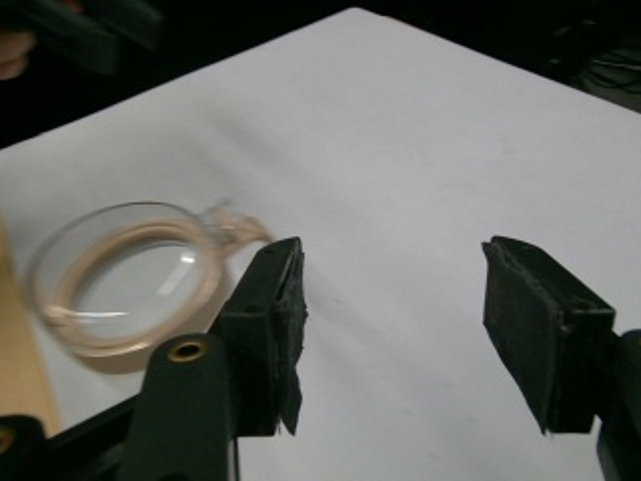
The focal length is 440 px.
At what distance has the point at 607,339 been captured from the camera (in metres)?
0.064

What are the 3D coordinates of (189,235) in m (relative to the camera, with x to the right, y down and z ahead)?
(-0.065, -0.003, 0.224)

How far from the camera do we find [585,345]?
0.065 m

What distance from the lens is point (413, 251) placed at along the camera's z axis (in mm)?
309

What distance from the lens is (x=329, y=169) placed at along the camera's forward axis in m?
0.386

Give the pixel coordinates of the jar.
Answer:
(127, 287)

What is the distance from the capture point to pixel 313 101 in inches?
18.28

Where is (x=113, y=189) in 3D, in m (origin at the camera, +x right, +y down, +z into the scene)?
(-0.188, -0.047, 0.412)

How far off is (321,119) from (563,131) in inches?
8.97

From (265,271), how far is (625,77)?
1.851 meters

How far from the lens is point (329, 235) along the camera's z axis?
33.3cm

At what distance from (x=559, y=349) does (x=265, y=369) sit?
0.047m

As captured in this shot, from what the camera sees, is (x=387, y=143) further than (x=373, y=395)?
Yes

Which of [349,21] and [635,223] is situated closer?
[635,223]

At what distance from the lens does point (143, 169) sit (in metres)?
0.426

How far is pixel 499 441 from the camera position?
0.218 m

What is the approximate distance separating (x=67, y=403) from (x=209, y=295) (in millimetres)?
147
